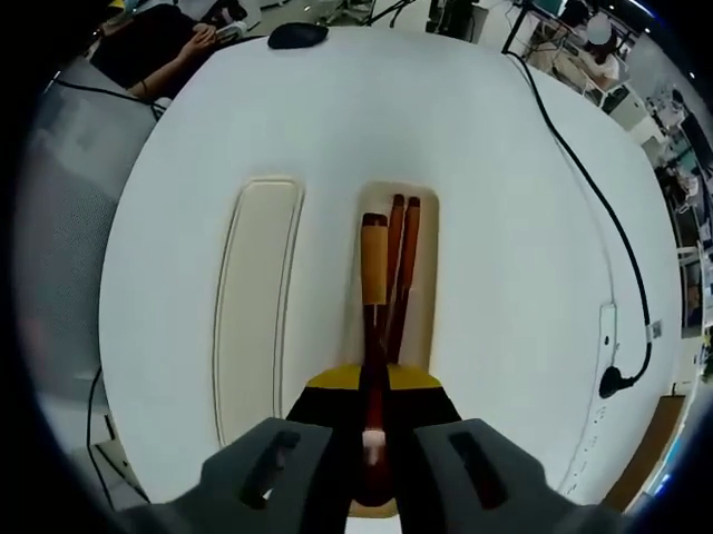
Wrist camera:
Who's farther from the camera here, the orange-tipped wooden handle located at (374, 278) or the open beige cutlery case located at (429, 261)?
A) the orange-tipped wooden handle
B) the open beige cutlery case
Answer: B)
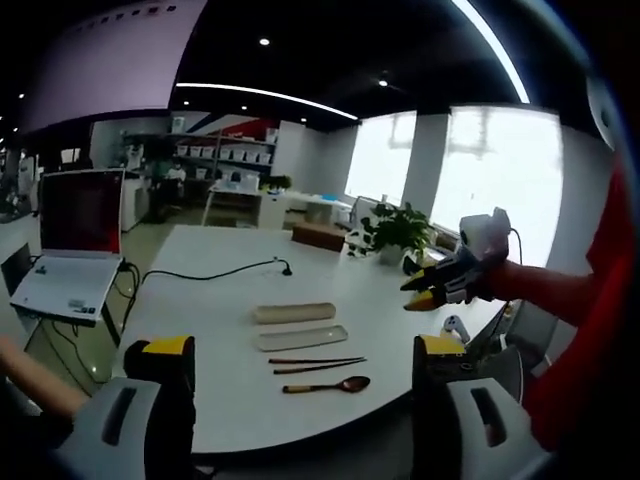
Who's farther from the camera here, the plant located at (395, 232) or the wooden spoon located at (355, 384)?
A) the plant
B) the wooden spoon
Answer: A)
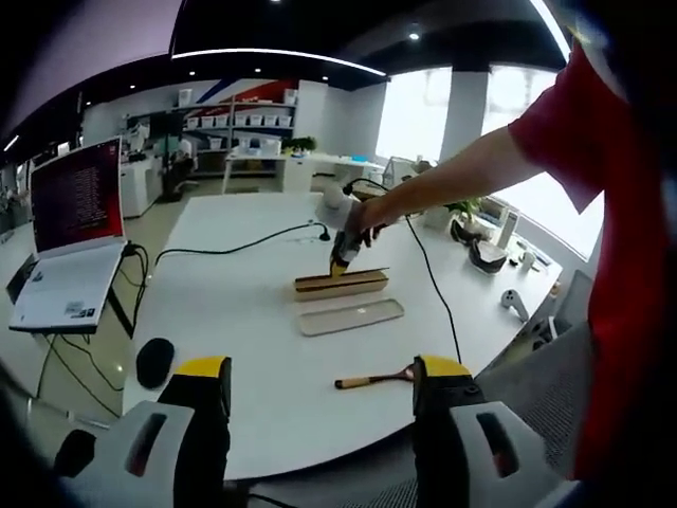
Who's farther from the camera here, the point at (431, 348) or the spoon located at (370, 380)?
A) the spoon located at (370, 380)
B) the point at (431, 348)
Answer: B)
